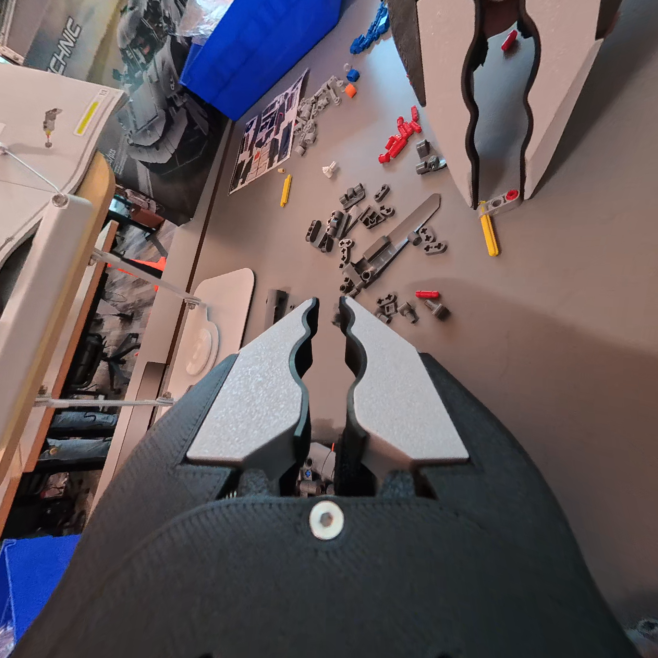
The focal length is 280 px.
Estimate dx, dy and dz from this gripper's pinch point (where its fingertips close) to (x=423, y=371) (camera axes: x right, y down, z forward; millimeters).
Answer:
(30, 29, -65)

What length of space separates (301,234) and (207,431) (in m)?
0.27

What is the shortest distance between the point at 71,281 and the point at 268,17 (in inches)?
16.79

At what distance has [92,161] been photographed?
0.26 metres

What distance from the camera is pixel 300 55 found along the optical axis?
1.369ft

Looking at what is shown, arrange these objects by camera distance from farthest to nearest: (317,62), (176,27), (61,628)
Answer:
1. (176,27)
2. (317,62)
3. (61,628)

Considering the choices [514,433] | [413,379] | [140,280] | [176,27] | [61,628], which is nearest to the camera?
[61,628]

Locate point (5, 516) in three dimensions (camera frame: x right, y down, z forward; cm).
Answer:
(-133.1, 77.2, 113.8)

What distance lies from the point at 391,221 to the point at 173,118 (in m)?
0.53

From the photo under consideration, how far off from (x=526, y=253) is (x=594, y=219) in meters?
0.03

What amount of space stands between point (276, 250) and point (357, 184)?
12.1cm

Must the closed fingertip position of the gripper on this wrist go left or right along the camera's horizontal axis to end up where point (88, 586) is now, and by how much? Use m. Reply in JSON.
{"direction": "left", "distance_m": 0.039}

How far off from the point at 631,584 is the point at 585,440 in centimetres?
5.1

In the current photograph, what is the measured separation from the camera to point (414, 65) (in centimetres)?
14.4

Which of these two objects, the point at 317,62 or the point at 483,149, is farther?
the point at 317,62

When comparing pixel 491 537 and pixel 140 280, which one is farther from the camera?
pixel 140 280

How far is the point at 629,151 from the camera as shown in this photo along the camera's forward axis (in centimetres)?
13.9

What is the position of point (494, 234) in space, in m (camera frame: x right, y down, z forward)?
(0.102, -0.058, 0.171)

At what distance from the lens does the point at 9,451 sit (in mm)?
215

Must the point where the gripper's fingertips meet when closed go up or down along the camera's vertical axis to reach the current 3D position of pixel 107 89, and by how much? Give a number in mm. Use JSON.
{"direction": "up", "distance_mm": 223}

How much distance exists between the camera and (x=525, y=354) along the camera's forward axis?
14.5cm

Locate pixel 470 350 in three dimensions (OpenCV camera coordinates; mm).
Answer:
(83, 13, 162)

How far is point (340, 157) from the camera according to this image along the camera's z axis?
294 millimetres

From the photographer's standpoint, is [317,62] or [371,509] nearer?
[371,509]

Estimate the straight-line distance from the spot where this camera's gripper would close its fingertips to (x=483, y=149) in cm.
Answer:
15.6

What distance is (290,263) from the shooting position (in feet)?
0.99

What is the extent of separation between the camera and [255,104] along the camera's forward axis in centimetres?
50.1
